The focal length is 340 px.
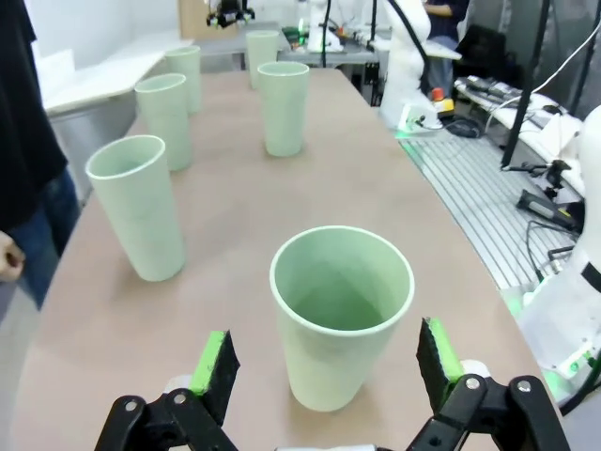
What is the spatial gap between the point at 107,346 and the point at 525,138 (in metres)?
1.13

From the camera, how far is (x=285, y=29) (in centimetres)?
253.0

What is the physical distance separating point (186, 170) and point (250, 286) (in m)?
0.29

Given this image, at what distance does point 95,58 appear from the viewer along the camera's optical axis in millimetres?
2080

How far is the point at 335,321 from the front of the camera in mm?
294

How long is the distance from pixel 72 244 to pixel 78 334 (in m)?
0.17

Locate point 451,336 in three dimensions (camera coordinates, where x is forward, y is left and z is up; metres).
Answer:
(0.345, -0.166, -0.118)

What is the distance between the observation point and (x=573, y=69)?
209.6 cm

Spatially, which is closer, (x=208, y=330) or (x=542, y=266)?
(x=208, y=330)

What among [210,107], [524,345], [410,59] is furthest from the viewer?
[410,59]

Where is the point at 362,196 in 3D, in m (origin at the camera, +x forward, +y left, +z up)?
(0.534, -0.094, 0.055)

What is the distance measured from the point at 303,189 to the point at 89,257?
34.6 cm

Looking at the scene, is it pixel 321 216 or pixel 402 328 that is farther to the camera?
pixel 321 216

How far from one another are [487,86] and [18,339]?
2.42 m

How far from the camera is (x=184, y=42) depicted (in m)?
2.19

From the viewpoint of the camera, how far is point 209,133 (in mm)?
689

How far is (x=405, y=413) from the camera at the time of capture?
0.28m

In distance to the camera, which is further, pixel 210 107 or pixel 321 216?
pixel 210 107

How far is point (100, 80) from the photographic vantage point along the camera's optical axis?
1178 mm

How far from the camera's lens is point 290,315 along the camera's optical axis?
17.5 cm

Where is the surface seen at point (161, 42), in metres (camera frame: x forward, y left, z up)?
(2.305, 1.137, 1.527)

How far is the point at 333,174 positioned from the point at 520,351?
0.40 metres

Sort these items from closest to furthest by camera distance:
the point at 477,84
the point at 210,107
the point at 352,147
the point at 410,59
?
the point at 352,147 → the point at 210,107 → the point at 410,59 → the point at 477,84
